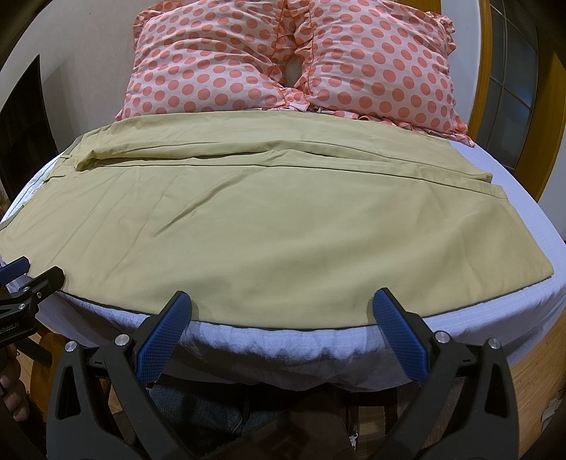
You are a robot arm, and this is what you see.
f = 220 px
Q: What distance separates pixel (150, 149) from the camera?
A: The depth is 10.0 inches.
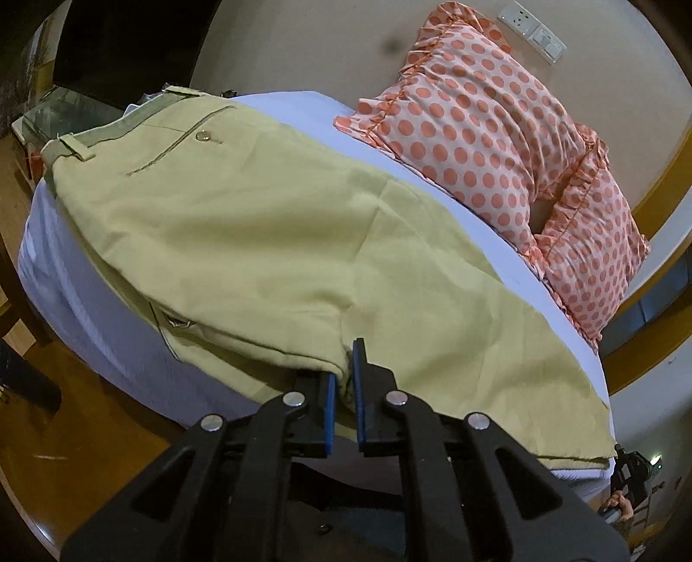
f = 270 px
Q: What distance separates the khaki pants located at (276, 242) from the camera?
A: The depth is 5.7 inches.
